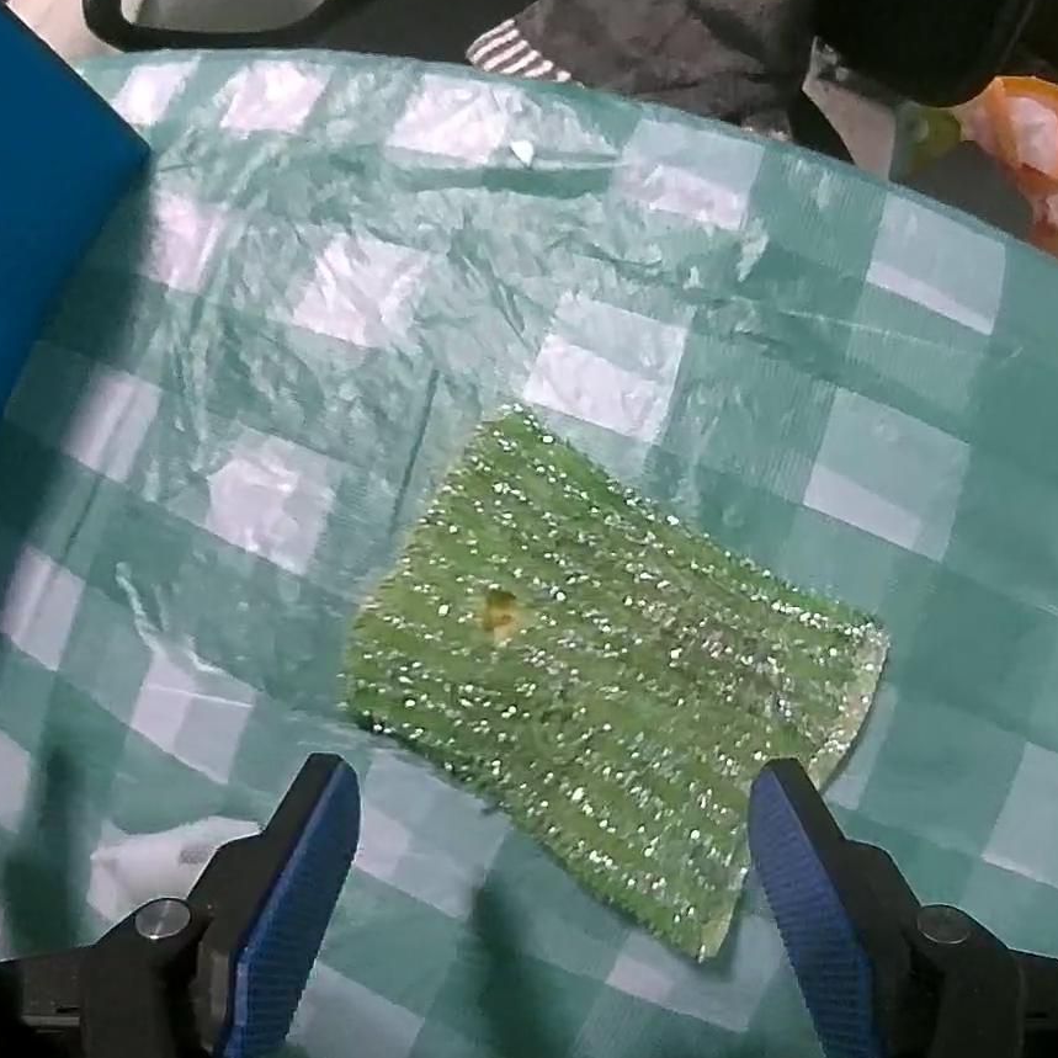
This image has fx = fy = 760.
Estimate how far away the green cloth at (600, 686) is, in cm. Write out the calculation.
True size ≈ 7.3 cm
Edge pixels: (516, 822), (696, 534)
Apparent size = √((696 − 516)² + (822 − 534)²) = 340 px
Distance from the camera = focal length × true size / apparent size = 760 × 7.3 / 340 = 16.3 cm
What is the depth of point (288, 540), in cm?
18.5
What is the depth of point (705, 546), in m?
0.160
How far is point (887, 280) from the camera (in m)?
0.168
